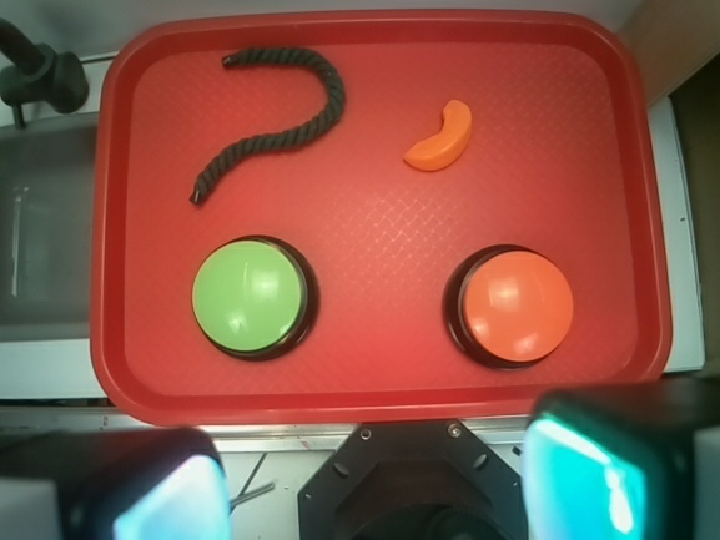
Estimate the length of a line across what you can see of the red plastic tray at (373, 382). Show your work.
Physical size ≈ 43.0 cm
Opposite edges: (96, 221), (658, 212)
Size in the image = √((658 - 96)² + (221 - 212)²) = 562 px
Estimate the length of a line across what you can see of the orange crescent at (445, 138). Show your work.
Physical size ≈ 6.0 cm
Opposite edges: (420, 170), (469, 110)
Size in the image = √((469 - 420)² + (170 - 110)²) = 77 px
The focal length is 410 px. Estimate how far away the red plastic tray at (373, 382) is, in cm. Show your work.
Distance from the camera = focal length × physical size / size in the image = 410 × 43.0 / 562 = 31.4 cm
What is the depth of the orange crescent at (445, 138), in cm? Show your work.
Distance from the camera = focal length × physical size / size in the image = 410 × 6.0 / 77 = 31.9 cm
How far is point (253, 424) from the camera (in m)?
0.301
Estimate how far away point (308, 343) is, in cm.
30.7
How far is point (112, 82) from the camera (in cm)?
31.2
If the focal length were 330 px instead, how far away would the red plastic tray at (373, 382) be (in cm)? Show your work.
Distance from the camera = focal length × physical size / size in the image = 330 × 43.0 / 562 = 25.2 cm
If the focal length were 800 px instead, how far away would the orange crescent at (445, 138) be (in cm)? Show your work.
Distance from the camera = focal length × physical size / size in the image = 800 × 6.0 / 77 = 62.3 cm
